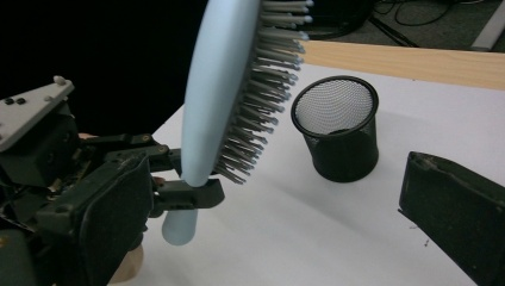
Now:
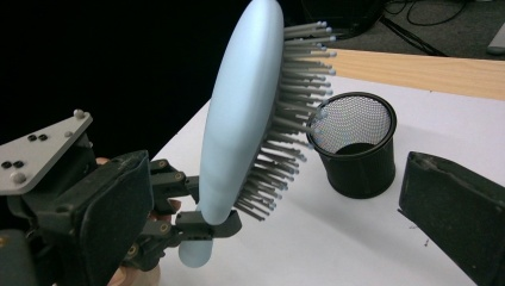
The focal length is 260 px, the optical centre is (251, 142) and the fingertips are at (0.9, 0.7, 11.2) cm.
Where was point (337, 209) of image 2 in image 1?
[321, 192]
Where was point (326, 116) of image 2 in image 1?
[311, 98]
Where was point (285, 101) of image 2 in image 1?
[260, 64]
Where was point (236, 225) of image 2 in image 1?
[218, 195]
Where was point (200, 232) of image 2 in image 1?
[183, 201]
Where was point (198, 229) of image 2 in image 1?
[180, 197]
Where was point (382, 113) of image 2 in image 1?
[366, 96]
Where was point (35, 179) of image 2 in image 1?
[11, 139]
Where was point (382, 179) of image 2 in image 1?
[365, 162]
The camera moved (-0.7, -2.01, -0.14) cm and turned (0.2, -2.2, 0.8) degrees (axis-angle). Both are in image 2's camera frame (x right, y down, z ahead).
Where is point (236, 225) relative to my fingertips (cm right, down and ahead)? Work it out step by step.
Match in image 1: (218, 195)
Lens distortion: small
Without the rotation = (218, 195) rotated by (-0.2, 2.2, -0.8) degrees = (229, 196)
Parallax in y = 196 - 225 = -29 px
Pixels from centre = 196 - 142 = 54 px
Depth = (focal length * move down - pixels from centre * move ahead) / parallax = (260 * (-2.01) - 54 * (-0.14)) / (-29) = (-522.6 - (-7.56)) / (-29) = -515.04 / (-29) = 17.8 cm
Right of the camera = (x - centre x) * depth / focal length = (236 - 251) * 17.8 / 260 = -1.0 cm
Down from the camera = (y - centre y) * depth / focal length = (225 - 142) * 17.8 / 260 = 5.7 cm
From the fingertips = (right, down, depth) - fingertips = (-1.0, 5.7, 17.8) - (0.9, 0.7, 11.2) = (-1.9, 5.0, 6.6) cm
Between the fingers? no
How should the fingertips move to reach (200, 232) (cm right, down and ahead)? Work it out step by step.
Match in image 1: (183, 201)
Lens distortion: small
Without the rotation = (183, 201) rotated by (-0.2, 2.2, -0.8) degrees = (194, 202)
Parallax in y = 202 - 232 = -30 px
Pixels from centre = 202 - 142 = 60 px
Depth = (focal length * move down - pixels from centre * move ahead) / parallax = (260 * (-2.01) - 60 * (-0.14)) / (-30) = (-522.6 - (-8.4)) / (-30) = -514.2 / (-30) = 17.1 cm
Right of the camera = (x - centre x) * depth / focal length = (200 - 251) * 17.1 / 260 = -3.4 cm
Down from the camera = (y - centre y) * depth / focal length = (232 - 142) * 17.1 / 260 = 5.9 cm
From the fingertips = (right, down, depth) - fingertips = (-3.4, 5.9, 17.1) - (0.9, 0.7, 11.2) = (-4.3, 5.2, 5.9) cm
Between the fingers? no
